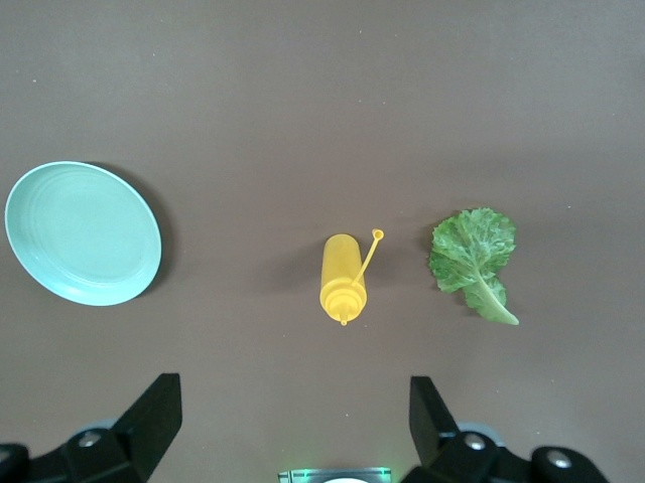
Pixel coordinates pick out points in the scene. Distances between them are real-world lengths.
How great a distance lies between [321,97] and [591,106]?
318 millimetres

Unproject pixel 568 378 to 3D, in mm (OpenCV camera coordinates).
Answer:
(377, 210, 596)

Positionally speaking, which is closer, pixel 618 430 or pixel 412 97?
pixel 412 97

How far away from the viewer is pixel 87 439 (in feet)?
0.34

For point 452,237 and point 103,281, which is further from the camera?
point 103,281

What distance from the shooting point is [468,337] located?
574 millimetres

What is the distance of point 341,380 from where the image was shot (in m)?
0.60

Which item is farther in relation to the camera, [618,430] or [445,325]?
[618,430]

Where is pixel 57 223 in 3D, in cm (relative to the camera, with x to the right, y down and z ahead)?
(-35.5, -2.6, 51.4)

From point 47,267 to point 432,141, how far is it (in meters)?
0.54

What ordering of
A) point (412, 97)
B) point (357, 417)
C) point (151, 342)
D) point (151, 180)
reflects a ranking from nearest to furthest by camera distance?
1. point (412, 97)
2. point (151, 180)
3. point (151, 342)
4. point (357, 417)

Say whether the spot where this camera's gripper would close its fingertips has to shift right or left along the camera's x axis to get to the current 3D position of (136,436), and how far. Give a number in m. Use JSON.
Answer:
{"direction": "left", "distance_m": 0.045}

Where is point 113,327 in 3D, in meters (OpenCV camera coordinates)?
(-0.315, 0.126, 0.577)

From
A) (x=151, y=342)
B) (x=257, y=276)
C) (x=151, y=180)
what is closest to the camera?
(x=151, y=180)

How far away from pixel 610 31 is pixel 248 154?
433 mm

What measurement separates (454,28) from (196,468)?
77.5 cm

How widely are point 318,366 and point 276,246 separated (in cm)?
20.6

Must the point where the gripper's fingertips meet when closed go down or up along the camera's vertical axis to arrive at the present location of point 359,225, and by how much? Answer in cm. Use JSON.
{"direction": "up", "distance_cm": 8.2}

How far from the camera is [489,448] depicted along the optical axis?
0.10m

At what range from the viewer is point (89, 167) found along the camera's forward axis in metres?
0.47

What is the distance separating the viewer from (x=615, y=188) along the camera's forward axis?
490 mm

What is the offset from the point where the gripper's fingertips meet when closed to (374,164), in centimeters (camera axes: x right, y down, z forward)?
(7.2, -15.8, 32.1)

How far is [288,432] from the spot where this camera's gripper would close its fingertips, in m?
0.55

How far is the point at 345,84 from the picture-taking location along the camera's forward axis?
1.484 feet

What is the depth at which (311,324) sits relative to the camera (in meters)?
0.57

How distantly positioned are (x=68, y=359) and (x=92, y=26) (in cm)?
47.6

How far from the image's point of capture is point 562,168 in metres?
0.48
